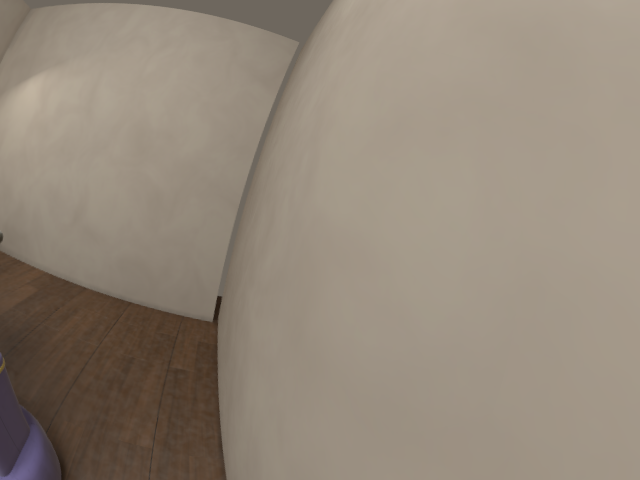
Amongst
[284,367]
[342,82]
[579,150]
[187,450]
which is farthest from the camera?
[187,450]

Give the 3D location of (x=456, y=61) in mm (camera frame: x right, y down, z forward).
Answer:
(130, -170, 177)

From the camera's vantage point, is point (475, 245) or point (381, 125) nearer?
point (475, 245)

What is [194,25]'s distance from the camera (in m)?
1.473

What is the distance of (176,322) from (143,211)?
0.911 meters

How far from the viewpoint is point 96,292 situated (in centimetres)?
154.8

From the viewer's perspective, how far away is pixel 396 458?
0.446ft

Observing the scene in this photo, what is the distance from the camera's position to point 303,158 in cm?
59.8

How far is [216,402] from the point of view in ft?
3.598

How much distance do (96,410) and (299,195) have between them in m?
1.290

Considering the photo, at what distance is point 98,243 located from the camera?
153.4 centimetres

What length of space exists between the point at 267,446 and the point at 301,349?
24.4cm

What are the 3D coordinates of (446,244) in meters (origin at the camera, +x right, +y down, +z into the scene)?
(0.089, 0.003, 0.164)

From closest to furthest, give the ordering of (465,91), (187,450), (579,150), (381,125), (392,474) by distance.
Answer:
(579,150) < (392,474) < (465,91) < (381,125) < (187,450)

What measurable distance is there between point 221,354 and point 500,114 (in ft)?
5.142

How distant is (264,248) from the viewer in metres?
0.756

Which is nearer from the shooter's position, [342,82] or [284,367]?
[284,367]

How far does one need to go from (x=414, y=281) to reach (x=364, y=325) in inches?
2.79

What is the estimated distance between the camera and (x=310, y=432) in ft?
0.829

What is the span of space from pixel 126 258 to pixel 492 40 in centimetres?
230.1

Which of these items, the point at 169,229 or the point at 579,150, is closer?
the point at 579,150

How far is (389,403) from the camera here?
166mm

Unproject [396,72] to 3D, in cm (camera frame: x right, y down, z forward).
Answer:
(10.1, -22.2, 27.8)
